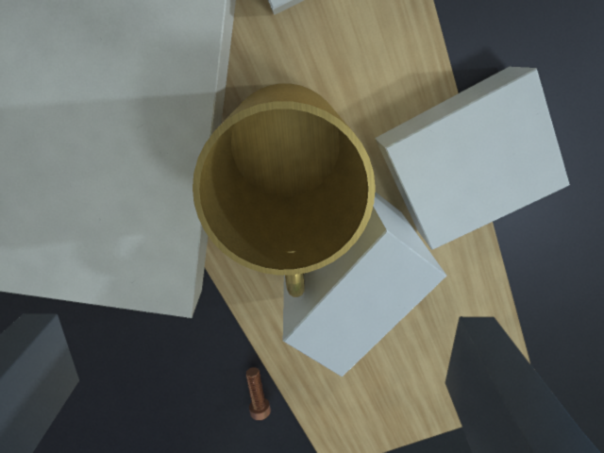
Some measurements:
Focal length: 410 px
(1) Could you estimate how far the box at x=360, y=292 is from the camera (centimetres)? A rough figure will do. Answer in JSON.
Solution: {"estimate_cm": 22}
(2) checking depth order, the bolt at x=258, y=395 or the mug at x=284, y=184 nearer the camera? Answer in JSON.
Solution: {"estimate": "mug"}
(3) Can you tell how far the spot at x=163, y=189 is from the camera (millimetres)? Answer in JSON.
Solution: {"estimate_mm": 255}
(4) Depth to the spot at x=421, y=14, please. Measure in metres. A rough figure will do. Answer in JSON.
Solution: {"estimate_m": 0.26}
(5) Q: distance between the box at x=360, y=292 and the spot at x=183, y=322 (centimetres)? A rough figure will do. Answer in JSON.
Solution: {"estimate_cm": 19}
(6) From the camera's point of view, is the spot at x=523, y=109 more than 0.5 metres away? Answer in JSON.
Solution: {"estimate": false}
